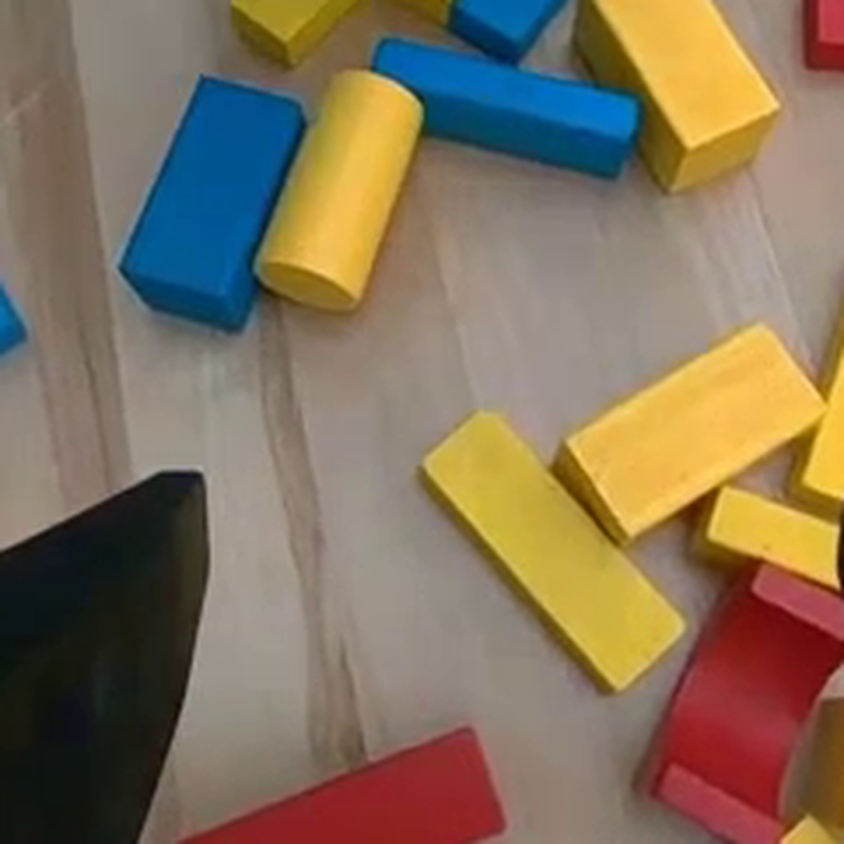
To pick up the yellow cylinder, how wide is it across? About 29mm across.
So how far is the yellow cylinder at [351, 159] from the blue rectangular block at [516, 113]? My estimate is 48mm.
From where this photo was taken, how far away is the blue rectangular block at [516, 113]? It's 316mm away.
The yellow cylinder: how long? It measures roughly 65mm.
